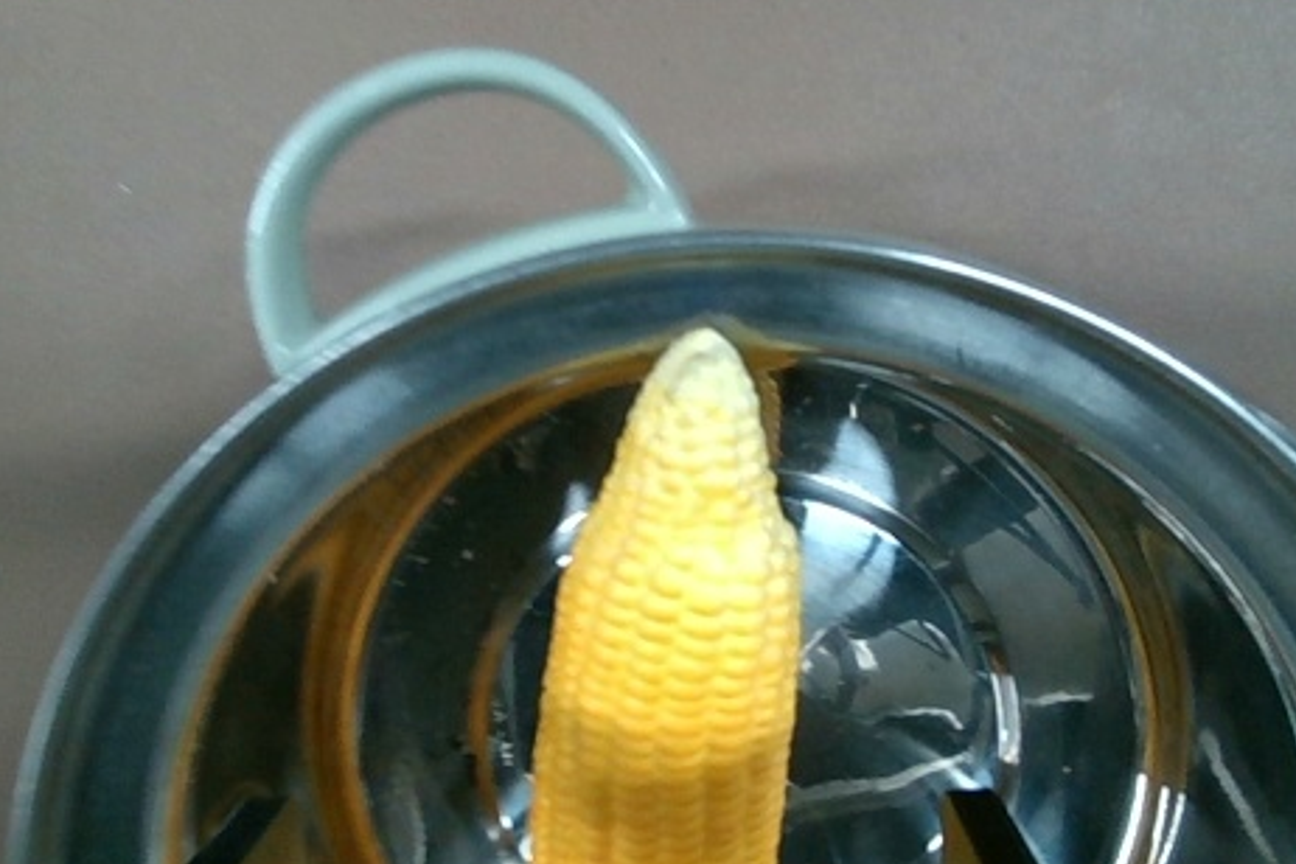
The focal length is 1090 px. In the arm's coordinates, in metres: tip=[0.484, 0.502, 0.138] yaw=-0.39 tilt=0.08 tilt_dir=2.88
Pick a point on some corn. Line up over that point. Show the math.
Corn: at (666, 688)
Spot straight below the gripper: (631, 793)
Offset right in the image ≈ 0.006 m
Offset up in the image ≈ 0.019 m
Image right, in the arm's axes = (cos(yaw), sin(yaw)) = (cos(-0.39), sin(-0.39)) = (0.925, -0.380)
Image up, in the arm's axes = (-sin(yaw), cos(yaw)) = (0.380, 0.925)
Move = offset right · image right + offset up · image up = 0.006 · (0.925, -0.380) + 0.019 · (0.380, 0.925) = (0.013, 0.015) m
Target = tip + move = (0.484, 0.502) + (0.013, 0.015) = (0.497, 0.517) m
Distance to move = √(0.013² + 0.015²) = 0.01985 m
Lined up before moving (within 0.02 m)? 0.01985 < 0.02, so yes
